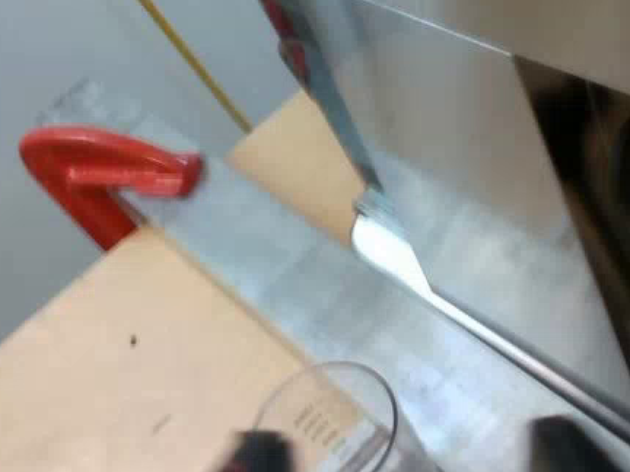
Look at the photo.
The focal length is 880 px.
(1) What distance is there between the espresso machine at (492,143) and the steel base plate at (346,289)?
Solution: 166mm
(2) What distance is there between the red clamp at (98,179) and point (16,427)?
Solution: 147mm
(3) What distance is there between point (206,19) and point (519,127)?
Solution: 910mm
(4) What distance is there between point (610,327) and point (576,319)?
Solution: 18mm
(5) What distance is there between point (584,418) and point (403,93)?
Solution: 136mm
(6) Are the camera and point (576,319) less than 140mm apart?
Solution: no
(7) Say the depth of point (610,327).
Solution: 269mm
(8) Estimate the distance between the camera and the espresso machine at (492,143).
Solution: 245mm
